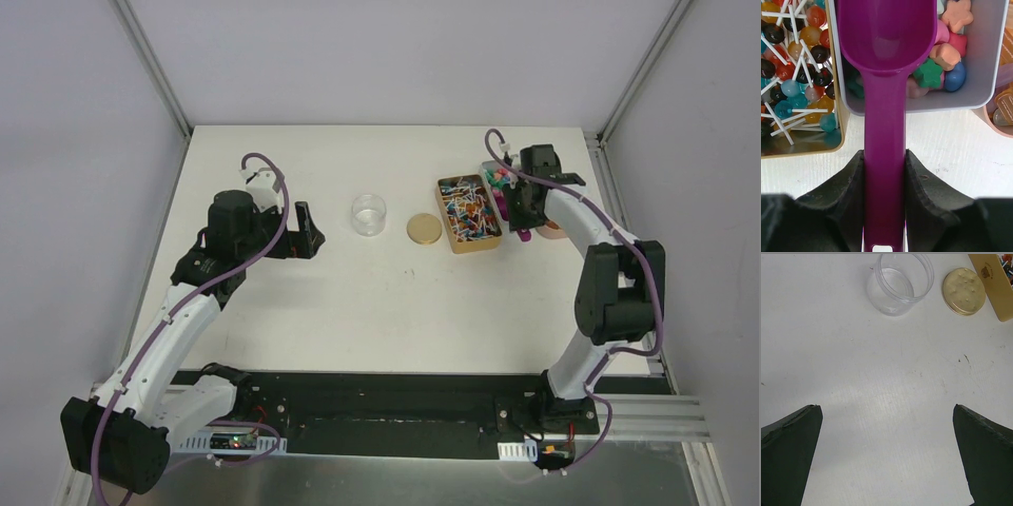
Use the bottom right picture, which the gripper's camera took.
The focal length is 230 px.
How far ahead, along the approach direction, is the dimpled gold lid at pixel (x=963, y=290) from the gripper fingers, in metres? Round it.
0.29 m
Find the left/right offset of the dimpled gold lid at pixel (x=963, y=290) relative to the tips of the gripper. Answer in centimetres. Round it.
13 cm to the right
